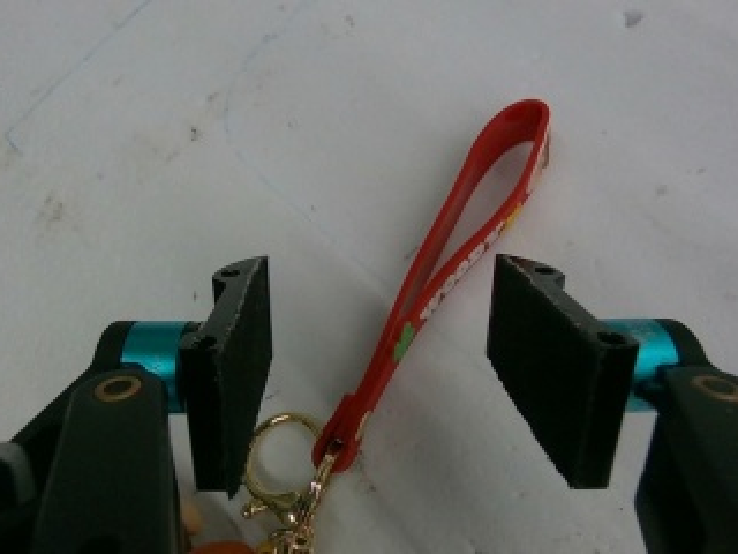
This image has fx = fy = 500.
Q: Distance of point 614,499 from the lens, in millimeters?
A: 121 millimeters
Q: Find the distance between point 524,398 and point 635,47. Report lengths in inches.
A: 4.8 inches
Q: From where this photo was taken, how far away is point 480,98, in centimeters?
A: 15.5 centimeters
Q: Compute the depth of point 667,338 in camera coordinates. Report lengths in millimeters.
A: 80 millimeters
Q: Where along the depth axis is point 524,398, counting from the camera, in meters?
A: 0.091 meters
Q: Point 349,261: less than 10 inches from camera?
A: Yes
